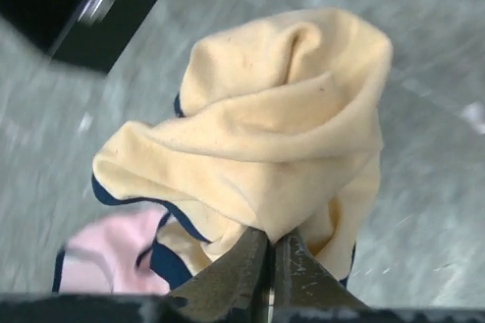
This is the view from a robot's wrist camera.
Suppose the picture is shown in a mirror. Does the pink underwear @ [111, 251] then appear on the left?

no

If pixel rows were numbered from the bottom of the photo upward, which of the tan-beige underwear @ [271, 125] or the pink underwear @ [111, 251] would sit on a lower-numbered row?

the pink underwear

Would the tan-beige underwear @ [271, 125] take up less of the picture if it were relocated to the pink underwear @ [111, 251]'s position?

yes

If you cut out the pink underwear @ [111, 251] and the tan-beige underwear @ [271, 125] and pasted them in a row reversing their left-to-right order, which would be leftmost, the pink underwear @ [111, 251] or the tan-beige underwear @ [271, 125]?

the tan-beige underwear

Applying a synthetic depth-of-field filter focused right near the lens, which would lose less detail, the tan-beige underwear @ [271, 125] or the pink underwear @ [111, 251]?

the tan-beige underwear

